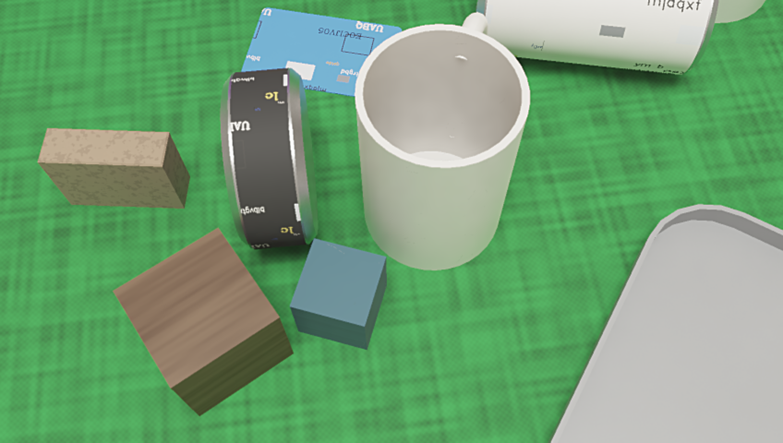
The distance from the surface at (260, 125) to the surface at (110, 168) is 9.1 cm.
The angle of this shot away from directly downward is 27 degrees.
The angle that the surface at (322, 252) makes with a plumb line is 90 degrees.
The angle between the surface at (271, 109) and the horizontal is 1 degree.
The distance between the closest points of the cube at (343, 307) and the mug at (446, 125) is 1.4 cm.
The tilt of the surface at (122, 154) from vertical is 90 degrees.
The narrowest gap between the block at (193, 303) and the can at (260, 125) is 0.6 cm.
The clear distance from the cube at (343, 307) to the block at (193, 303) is 0.8 cm.
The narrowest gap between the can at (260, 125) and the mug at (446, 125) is 2.4 cm.
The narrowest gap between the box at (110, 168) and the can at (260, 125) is 3.2 cm.
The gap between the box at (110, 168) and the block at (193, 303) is 4.8 cm.
